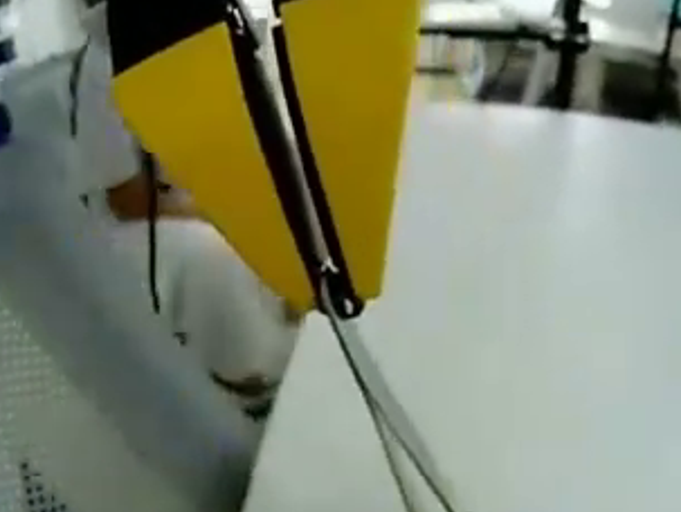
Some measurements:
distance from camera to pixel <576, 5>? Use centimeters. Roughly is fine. 67 cm
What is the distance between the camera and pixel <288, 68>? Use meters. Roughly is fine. 0.07 m
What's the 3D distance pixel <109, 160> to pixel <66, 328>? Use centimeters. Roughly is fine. 78 cm
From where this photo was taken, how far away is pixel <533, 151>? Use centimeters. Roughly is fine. 46 cm
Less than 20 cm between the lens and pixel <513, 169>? No
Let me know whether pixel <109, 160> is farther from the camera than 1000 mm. No
